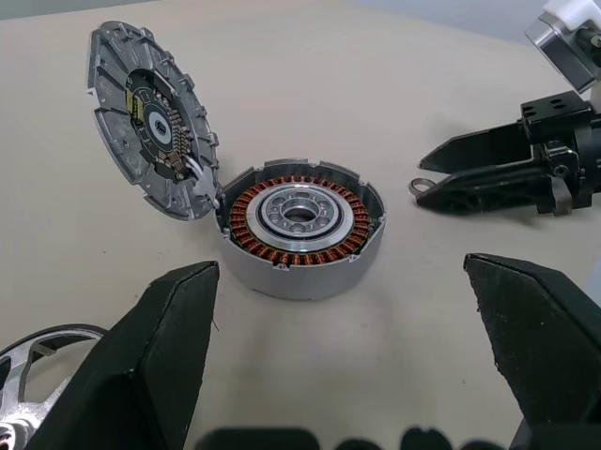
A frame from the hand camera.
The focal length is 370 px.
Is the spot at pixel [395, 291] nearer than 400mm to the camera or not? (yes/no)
yes

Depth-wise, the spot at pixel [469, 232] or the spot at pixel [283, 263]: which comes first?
the spot at pixel [283, 263]

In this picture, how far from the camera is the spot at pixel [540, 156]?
194mm

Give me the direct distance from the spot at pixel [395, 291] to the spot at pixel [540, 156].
108mm

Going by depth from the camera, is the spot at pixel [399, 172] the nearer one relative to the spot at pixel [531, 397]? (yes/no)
no

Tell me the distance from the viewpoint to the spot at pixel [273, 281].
156mm

